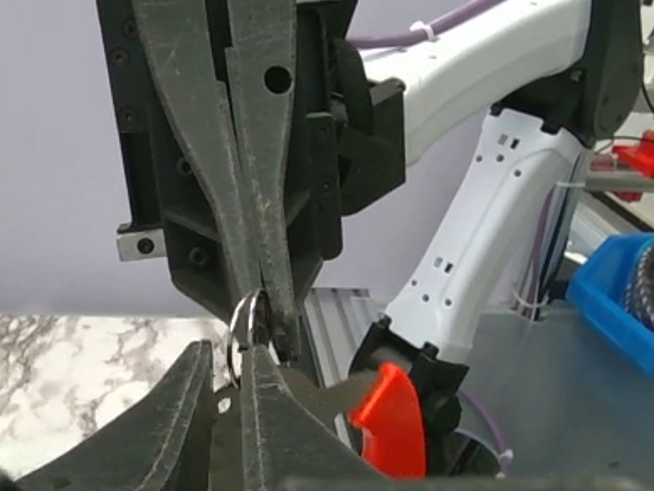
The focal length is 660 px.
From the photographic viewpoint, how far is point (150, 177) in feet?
0.74

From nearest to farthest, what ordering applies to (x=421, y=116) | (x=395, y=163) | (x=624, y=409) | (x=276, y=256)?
1. (x=276, y=256)
2. (x=395, y=163)
3. (x=421, y=116)
4. (x=624, y=409)

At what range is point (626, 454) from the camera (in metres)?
0.67

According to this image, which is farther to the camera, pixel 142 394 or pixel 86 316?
pixel 86 316

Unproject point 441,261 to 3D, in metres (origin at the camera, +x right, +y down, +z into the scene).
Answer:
(0.088, 0.013, 0.530)

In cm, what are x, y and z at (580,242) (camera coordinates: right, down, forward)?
(39.8, -0.2, 108.8)

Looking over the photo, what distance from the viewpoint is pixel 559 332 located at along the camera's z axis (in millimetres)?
858

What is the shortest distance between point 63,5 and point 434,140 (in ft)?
1.47

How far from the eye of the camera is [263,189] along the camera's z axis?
0.17 meters

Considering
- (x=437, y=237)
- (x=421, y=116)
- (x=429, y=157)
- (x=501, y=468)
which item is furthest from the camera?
(x=429, y=157)

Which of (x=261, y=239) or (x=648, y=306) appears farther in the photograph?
(x=648, y=306)

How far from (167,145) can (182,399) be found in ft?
0.39

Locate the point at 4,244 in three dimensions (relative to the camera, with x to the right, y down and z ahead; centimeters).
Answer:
(-38.4, -0.2, 74.7)

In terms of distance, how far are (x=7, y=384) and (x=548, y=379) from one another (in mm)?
591

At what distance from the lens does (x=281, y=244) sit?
6.42 inches

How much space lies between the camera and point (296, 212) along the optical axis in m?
0.21

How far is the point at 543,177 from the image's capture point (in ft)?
1.66

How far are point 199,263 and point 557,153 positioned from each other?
1.178 ft

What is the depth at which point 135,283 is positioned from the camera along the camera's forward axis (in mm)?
799

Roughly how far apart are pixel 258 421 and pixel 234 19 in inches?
5.20

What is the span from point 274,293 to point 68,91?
617 millimetres

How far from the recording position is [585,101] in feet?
1.58

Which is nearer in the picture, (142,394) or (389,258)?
(142,394)
